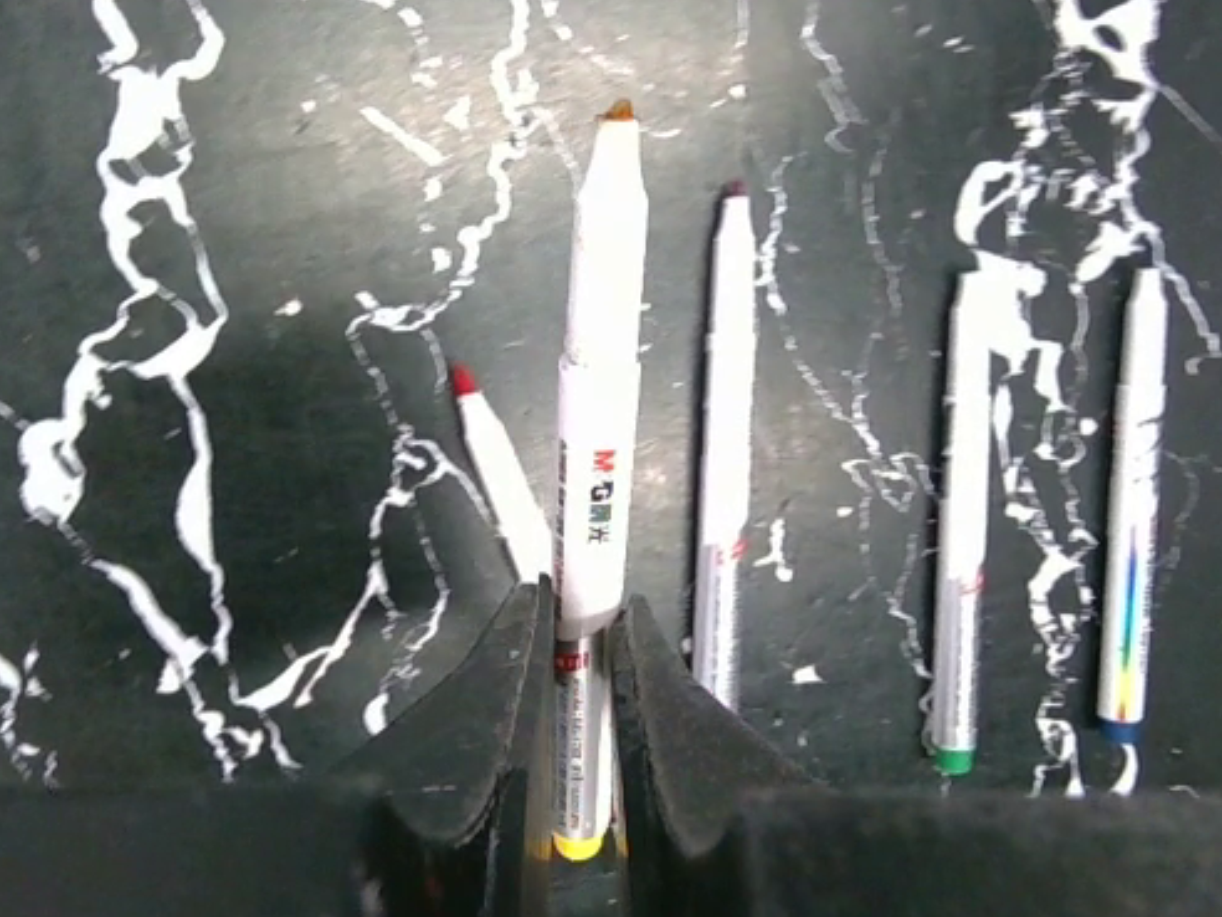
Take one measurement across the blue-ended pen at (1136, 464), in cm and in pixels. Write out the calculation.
Physical size ≈ 12.9 cm
Edge pixels: (1119, 741), (1148, 270)
Size in the image = √((1148 - 1119)² + (741 - 270)²) = 472 px
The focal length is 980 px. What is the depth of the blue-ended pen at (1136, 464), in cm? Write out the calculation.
Depth = focal length · physical size / size in the image = 980 · 12.9 / 472 = 26.8 cm
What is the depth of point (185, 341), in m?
0.194
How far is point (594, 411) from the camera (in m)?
0.117
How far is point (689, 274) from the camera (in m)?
0.217
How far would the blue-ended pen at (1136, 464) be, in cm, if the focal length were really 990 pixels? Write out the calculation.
Depth = focal length · physical size / size in the image = 990 · 12.9 / 472 = 27.1 cm
